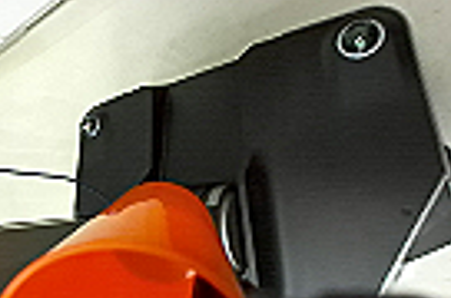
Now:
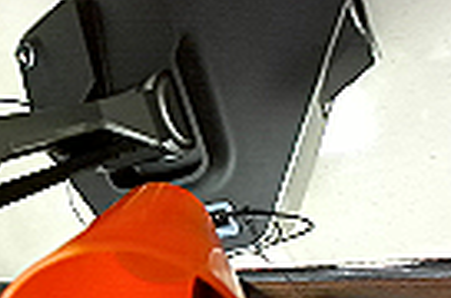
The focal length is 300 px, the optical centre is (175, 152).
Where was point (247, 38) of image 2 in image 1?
[325, 179]
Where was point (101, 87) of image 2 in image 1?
[154, 177]
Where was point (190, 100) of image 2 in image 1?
[252, 227]
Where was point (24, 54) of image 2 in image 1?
[89, 126]
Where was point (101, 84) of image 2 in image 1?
[155, 173]
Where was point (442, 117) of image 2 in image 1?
out of view
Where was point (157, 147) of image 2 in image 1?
hidden
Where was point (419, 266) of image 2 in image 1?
out of view
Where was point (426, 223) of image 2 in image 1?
out of view
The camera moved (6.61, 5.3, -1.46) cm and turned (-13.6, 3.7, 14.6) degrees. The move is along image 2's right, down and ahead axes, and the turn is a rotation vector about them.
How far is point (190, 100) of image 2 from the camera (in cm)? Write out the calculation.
Match in image 1: (252, 227)
Lens distortion: small
Without the rotation = (252, 227) rotated by (13.6, -3.7, -14.6) degrees = (237, 136)
Parallax in x = 237 - 190 = 47 px
Pixels from centre = 237 - 175 = 62 px
Depth = (focal length × move right - pixels from centre × move ahead) / parallax = (300 × 6.61 - 62 × (-1.46)) / 47 = (1983 - (-90.52)) / 47 = 2073.52 / 47 = 44.1 cm
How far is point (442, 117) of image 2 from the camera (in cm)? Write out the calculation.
Match in image 1: out of view, so can't triangulate
Depth by eye ≈ 57.2 cm
